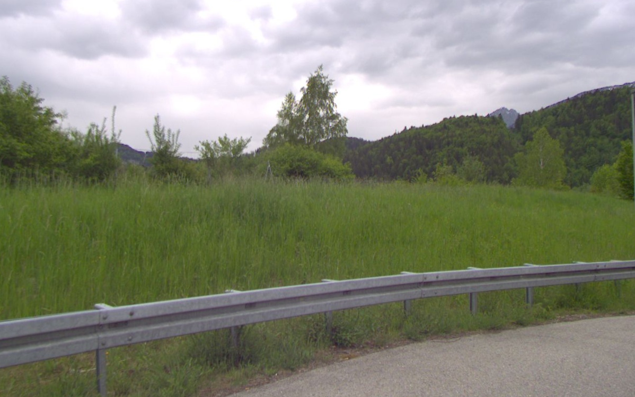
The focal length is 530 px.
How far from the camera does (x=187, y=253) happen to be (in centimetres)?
763

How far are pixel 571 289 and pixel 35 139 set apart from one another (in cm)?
1186

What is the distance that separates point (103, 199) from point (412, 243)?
20.4 ft

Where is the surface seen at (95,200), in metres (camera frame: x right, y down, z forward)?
(-3.97, 0.03, 9.05)

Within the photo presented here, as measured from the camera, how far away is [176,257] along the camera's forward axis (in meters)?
6.95

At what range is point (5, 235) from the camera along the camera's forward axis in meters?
6.49

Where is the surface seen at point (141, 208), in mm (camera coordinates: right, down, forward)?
(-3122, 172, 9060)

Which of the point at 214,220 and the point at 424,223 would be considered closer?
the point at 214,220

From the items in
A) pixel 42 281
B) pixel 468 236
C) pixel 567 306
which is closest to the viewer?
pixel 42 281

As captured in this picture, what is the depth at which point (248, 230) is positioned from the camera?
929 centimetres

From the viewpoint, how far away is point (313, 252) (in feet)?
31.0

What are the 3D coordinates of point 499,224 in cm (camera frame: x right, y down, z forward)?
(457, 64, 1393)

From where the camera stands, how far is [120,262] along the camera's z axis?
710 centimetres

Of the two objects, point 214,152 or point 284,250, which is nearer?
point 284,250

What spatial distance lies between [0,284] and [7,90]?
7.50 m

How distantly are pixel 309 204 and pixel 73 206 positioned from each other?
6206 mm

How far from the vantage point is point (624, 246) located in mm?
15191

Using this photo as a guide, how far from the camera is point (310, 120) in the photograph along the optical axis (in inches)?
1741

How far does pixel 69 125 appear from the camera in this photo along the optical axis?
53.5 ft

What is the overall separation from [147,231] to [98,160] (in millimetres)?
7443

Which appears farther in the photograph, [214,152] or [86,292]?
[214,152]

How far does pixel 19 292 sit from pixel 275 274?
377cm

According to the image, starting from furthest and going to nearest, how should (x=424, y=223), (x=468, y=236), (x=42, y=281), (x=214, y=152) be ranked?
(x=214, y=152) → (x=424, y=223) → (x=468, y=236) → (x=42, y=281)
